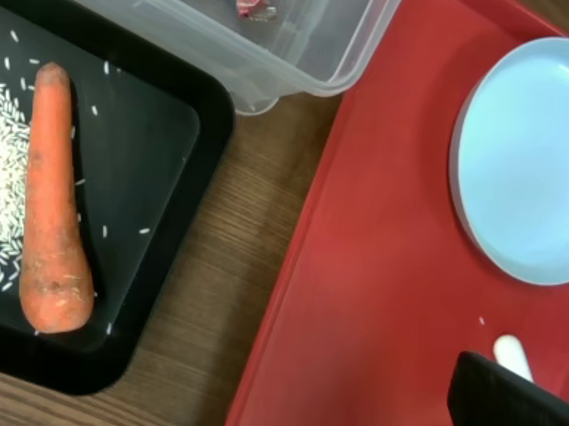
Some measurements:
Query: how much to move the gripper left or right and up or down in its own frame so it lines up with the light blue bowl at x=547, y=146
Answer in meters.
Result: 0.258 meters right, 0.050 meters down
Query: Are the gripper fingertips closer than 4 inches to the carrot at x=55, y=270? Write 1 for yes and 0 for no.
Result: 0
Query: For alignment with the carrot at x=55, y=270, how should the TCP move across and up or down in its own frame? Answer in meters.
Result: 0.086 meters left, 0.066 meters down
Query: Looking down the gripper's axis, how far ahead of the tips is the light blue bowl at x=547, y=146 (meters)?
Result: 0.290 meters
